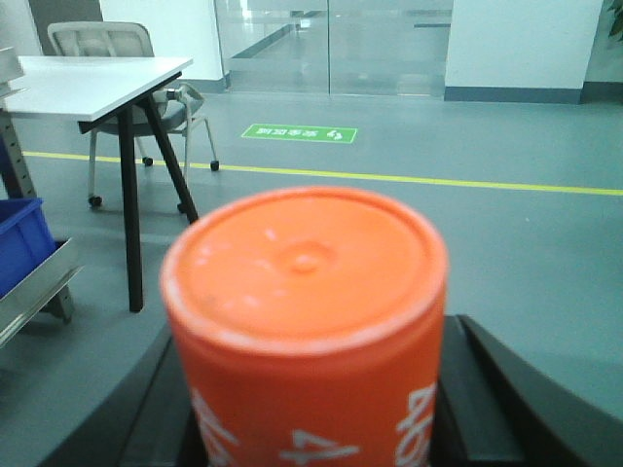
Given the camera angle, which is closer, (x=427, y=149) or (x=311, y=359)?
(x=311, y=359)

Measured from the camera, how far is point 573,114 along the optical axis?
3292mm

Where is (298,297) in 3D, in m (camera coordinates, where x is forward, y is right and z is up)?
(0.071, -0.002, -0.012)

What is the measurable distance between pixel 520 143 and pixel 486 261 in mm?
1314

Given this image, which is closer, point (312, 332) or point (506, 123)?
point (312, 332)

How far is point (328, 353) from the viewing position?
64 mm

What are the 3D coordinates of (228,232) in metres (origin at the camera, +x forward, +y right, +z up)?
(0.085, -0.015, -0.003)

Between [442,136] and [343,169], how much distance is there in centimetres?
77.8

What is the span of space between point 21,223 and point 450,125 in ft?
8.61

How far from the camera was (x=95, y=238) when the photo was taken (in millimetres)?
2140

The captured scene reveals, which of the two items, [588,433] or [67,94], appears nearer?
[588,433]

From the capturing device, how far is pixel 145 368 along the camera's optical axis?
8.8cm

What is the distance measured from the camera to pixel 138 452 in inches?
2.79

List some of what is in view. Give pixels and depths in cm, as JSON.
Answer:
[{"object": "orange capacitor", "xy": [304, 282], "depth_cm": 7.4}]

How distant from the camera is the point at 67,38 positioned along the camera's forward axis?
1955 mm

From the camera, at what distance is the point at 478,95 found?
11.820 feet

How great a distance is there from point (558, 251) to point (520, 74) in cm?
200.5

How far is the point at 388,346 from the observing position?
0.216 feet
